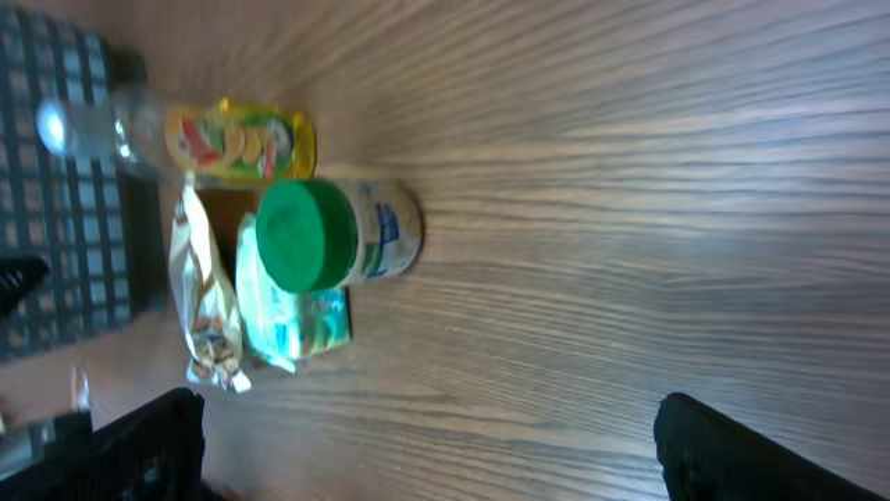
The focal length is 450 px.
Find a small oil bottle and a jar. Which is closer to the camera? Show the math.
Small oil bottle: at (230, 145), depth ≈ 30.6 cm
Jar: at (338, 228), depth ≈ 24.4 cm
Comparison: 24.4 < 30.6
Closer to the camera: jar
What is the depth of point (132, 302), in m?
0.53
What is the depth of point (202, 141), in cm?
29.1
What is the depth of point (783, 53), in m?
0.18
